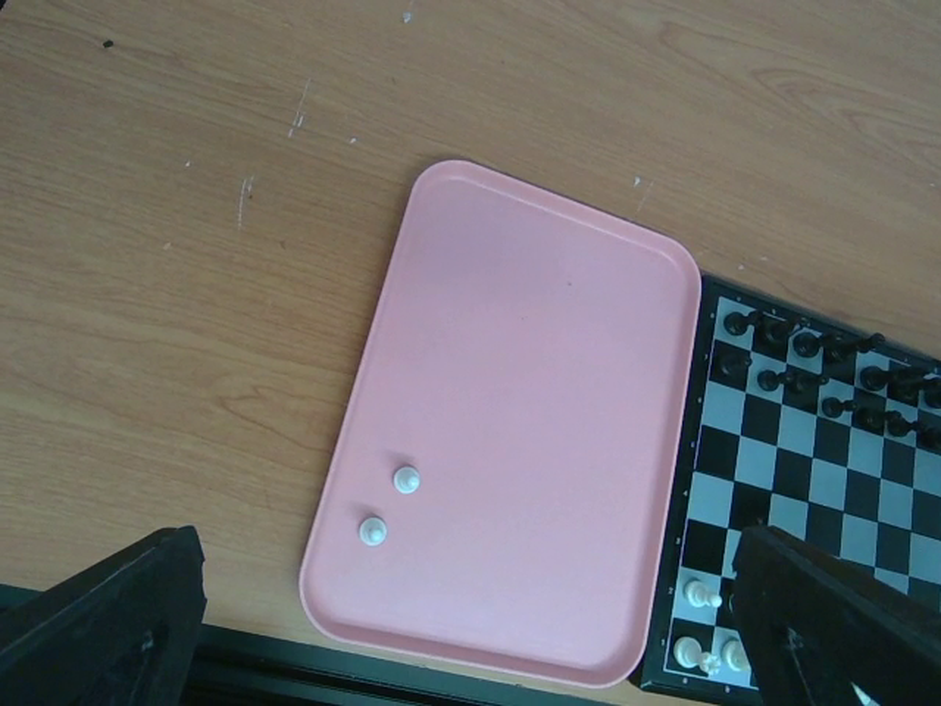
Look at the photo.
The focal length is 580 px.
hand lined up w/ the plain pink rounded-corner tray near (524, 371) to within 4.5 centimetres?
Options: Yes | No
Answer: No
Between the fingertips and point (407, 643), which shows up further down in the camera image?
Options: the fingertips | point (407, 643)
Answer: point (407, 643)
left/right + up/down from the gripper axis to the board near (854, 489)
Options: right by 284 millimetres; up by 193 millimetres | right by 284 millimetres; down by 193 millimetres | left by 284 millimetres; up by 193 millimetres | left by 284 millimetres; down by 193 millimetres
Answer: right by 284 millimetres; down by 193 millimetres
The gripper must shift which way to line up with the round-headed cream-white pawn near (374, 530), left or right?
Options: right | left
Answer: left
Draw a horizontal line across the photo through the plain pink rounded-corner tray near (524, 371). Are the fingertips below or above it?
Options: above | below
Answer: below
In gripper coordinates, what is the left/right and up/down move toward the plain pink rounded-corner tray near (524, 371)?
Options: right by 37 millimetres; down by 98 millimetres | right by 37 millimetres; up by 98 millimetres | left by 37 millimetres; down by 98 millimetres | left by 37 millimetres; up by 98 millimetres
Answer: right by 37 millimetres; down by 98 millimetres
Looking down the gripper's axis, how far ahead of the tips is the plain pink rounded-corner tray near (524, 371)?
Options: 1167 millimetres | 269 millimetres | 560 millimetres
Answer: 269 millimetres
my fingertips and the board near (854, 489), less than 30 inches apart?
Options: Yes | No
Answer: Yes
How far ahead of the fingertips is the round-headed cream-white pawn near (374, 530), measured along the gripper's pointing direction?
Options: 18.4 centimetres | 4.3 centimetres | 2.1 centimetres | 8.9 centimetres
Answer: 18.4 centimetres
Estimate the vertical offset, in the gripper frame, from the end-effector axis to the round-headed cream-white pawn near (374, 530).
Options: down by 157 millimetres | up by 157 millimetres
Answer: down by 157 millimetres
